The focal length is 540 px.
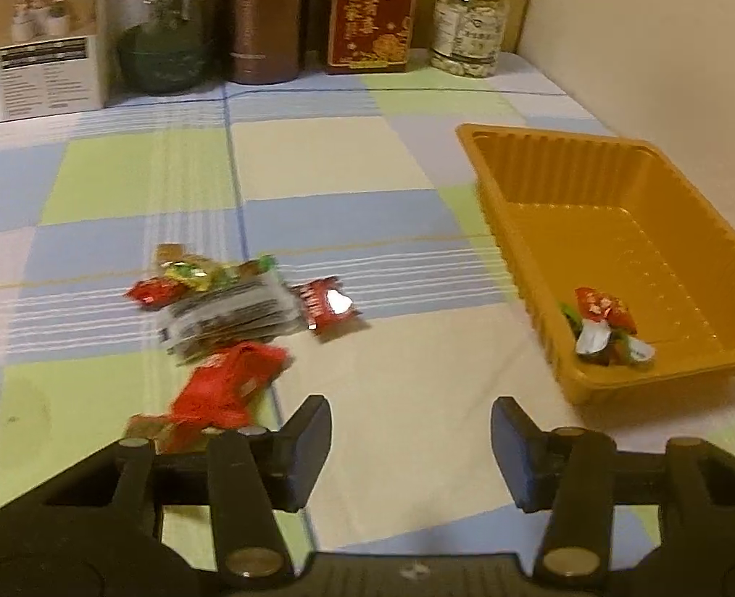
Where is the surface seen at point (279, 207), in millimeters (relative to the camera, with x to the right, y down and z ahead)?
(-73, -74, 438)

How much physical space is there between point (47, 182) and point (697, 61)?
66.7 cm

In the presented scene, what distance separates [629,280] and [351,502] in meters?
0.289

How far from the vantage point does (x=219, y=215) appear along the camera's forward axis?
425 mm

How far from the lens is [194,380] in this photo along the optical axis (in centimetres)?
28.8

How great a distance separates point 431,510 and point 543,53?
2.284ft

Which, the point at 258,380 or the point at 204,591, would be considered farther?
the point at 258,380

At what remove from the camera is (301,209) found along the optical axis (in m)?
0.438

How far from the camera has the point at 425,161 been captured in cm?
50.8

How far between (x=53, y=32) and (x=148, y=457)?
0.560 metres

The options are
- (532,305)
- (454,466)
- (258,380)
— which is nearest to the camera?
(454,466)

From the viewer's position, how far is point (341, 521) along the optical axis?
25.7cm

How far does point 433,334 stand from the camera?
0.353m

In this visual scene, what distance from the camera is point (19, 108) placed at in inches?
19.69

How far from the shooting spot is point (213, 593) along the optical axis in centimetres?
5.9

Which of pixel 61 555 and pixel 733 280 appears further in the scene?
pixel 733 280

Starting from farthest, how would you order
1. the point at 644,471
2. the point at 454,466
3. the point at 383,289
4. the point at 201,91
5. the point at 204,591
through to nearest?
the point at 201,91 > the point at 383,289 > the point at 454,466 > the point at 644,471 > the point at 204,591

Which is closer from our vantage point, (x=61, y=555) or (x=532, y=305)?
(x=61, y=555)

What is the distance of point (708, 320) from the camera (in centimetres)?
37.4

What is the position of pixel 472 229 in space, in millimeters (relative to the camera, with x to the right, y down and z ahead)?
(85, -57, 437)

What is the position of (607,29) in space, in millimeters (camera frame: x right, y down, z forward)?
(301, -344, 583)

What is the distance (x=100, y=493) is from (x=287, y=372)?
237mm

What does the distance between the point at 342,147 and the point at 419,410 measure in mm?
301
